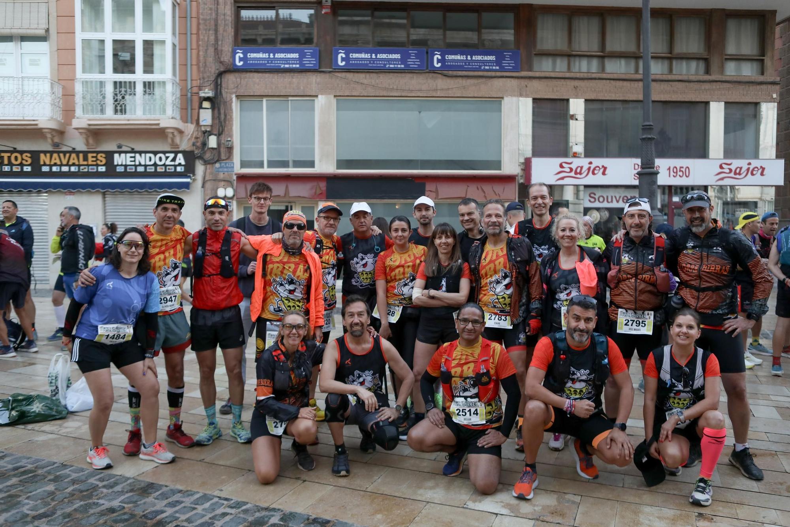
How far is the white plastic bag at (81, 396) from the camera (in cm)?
579.3
